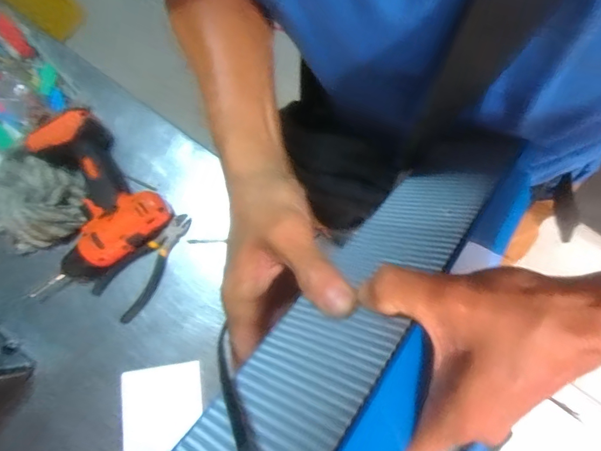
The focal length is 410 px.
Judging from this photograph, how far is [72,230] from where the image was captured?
0.56 meters

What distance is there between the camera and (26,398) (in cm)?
54.2

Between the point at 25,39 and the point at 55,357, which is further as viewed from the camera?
the point at 25,39

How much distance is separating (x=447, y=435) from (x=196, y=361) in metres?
0.40

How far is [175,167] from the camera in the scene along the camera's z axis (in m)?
0.59

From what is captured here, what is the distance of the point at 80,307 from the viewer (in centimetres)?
55.0

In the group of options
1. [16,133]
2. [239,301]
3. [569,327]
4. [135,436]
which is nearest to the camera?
[569,327]

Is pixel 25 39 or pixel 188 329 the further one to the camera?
pixel 25 39

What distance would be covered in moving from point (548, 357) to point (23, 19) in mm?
791

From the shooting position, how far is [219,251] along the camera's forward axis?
0.56 meters

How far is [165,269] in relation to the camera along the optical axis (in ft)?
1.81

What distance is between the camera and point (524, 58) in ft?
0.67

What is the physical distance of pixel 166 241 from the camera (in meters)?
0.55

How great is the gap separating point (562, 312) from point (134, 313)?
50.2 cm

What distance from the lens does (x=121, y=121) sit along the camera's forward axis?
59.7cm

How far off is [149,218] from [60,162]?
6.56 inches

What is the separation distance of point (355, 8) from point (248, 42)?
10.8 centimetres

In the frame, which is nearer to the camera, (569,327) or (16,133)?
(569,327)

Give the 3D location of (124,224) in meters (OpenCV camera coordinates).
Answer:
(-0.220, -0.001, 0.531)

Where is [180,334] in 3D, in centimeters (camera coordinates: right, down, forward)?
(-15.4, 14.0, 54.1)

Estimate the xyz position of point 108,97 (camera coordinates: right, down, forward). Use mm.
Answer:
(-278, -185, 617)

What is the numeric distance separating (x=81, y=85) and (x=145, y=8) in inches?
53.25

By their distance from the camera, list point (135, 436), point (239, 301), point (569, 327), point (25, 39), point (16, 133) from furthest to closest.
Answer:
point (25, 39)
point (16, 133)
point (135, 436)
point (239, 301)
point (569, 327)
